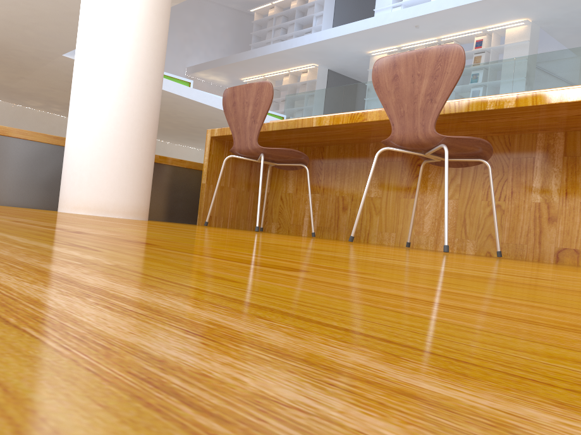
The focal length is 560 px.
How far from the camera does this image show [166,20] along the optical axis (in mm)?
2822

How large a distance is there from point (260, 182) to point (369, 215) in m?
0.78

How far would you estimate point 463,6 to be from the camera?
956 cm

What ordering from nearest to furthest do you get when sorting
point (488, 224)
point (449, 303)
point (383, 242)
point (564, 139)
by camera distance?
point (449, 303) → point (564, 139) → point (488, 224) → point (383, 242)

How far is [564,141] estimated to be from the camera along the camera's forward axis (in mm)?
2326

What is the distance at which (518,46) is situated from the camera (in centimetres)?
997

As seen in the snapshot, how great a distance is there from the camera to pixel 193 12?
52.9 ft

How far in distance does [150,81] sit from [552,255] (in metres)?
2.00

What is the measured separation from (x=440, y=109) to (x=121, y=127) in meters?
1.50

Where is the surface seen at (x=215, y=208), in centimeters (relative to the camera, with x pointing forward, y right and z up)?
(353, -47, 6)

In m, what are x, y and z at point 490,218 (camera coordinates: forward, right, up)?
(2.54, 0.91, -0.01)

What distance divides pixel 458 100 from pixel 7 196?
236 cm

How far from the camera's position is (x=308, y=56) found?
43.2 feet

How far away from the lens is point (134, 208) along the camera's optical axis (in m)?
2.71

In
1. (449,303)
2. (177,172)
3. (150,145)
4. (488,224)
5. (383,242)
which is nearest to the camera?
(449,303)

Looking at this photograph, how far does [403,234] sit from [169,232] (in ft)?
7.06

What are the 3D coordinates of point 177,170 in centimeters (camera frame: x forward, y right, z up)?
(362, -72, 30)

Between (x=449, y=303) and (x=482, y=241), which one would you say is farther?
(x=482, y=241)

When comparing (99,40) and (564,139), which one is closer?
(564,139)

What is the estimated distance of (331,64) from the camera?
1356 centimetres

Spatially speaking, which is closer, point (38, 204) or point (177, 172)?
point (38, 204)

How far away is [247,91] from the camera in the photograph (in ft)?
8.71

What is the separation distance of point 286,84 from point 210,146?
11422 millimetres
